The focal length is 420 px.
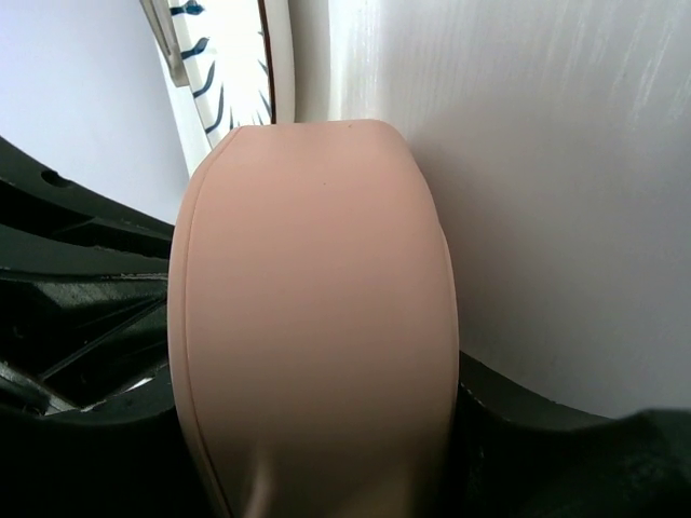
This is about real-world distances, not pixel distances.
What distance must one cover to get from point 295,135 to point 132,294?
82 millimetres

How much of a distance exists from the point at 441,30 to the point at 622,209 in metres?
0.06

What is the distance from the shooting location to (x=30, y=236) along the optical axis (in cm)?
12.4

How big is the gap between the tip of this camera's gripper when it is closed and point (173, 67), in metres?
0.31

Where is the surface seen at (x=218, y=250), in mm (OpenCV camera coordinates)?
(-23, -2, 76)

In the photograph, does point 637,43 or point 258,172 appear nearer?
point 637,43

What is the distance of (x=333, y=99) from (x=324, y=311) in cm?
11.3

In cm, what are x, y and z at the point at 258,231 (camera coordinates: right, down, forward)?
(-1.6, -0.6, 7.7)

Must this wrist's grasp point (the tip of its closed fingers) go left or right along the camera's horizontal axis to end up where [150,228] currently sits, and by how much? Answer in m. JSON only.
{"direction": "left", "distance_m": 0.066}

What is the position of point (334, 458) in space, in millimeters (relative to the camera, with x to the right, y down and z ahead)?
(-2, 32, 69)

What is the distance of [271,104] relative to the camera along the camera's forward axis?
172 mm

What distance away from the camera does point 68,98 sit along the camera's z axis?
61.0 centimetres

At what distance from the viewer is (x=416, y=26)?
0.11 m

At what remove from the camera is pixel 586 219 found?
8.2cm

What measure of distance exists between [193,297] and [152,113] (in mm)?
702

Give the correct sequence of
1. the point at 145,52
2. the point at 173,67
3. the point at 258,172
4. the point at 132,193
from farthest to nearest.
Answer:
the point at 132,193 → the point at 145,52 → the point at 173,67 → the point at 258,172

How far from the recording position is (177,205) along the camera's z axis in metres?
0.78

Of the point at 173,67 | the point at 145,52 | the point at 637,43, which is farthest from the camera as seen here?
the point at 145,52

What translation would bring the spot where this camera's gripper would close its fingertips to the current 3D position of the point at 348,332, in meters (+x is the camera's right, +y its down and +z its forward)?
(0.004, -0.008, -0.077)

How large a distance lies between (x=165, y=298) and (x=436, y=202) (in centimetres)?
9.5

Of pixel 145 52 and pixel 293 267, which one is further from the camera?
pixel 145 52

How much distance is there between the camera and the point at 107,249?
0.15 metres

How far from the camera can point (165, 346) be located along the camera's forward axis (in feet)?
0.52

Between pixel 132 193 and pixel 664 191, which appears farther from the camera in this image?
pixel 132 193

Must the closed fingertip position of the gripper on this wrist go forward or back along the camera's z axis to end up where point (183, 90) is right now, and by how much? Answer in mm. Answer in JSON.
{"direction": "forward", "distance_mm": 336}

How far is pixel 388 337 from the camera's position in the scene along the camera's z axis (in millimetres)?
73
